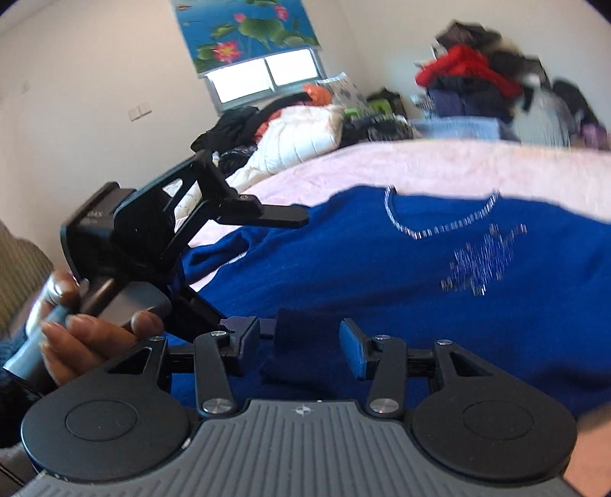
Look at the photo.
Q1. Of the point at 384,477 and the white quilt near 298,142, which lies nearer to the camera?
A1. the point at 384,477

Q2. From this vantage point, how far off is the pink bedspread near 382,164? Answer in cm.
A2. ~61.9 cm

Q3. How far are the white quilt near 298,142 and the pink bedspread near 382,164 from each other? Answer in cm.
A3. ~34.5 cm

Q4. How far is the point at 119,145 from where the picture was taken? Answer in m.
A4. ~1.718 m

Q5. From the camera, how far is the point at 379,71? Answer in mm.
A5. ~2413 mm

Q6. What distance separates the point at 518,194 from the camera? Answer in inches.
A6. ~12.9 in

